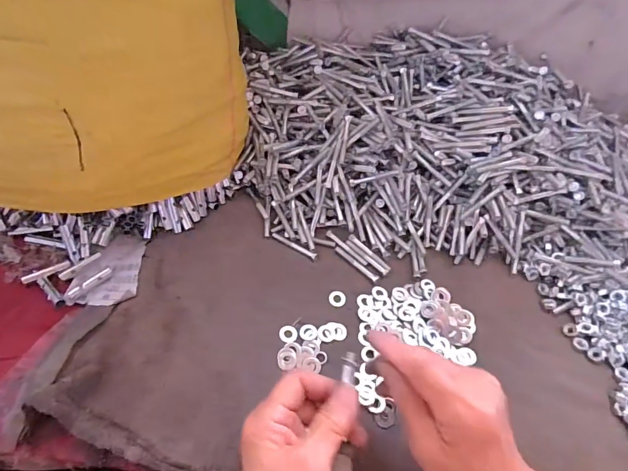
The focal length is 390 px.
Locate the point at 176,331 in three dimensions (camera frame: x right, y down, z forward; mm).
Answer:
(-124, 87, 340)

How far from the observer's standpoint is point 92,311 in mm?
351

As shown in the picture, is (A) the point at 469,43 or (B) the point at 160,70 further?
(A) the point at 469,43

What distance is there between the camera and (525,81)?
0.492 metres

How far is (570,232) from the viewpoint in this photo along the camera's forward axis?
17.27 inches

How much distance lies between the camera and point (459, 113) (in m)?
0.461

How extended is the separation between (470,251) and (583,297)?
11.6 cm

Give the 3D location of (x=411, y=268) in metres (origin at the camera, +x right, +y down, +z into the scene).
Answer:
(0.105, 0.036, 0.425)

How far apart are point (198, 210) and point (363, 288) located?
20.4 centimetres

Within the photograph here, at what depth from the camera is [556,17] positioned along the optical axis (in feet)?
1.678

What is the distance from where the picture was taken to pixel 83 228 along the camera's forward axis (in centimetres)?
39.7

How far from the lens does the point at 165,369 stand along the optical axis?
0.316 meters

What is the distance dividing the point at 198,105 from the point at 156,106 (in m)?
0.041

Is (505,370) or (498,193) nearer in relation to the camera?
(505,370)

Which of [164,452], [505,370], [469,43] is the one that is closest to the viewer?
[164,452]

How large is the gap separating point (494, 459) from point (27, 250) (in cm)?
44.9

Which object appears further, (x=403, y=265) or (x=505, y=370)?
(x=403, y=265)

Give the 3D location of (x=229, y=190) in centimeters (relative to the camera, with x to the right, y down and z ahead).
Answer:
(-10.0, -5.2, 45.1)

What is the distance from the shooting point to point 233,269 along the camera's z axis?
1.292ft

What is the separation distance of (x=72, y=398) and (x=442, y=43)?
1.825 feet

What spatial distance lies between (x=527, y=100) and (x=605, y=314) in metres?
0.255

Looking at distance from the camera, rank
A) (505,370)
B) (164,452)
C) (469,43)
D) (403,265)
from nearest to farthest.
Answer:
(164,452)
(505,370)
(403,265)
(469,43)

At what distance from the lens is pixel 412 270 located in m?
0.423
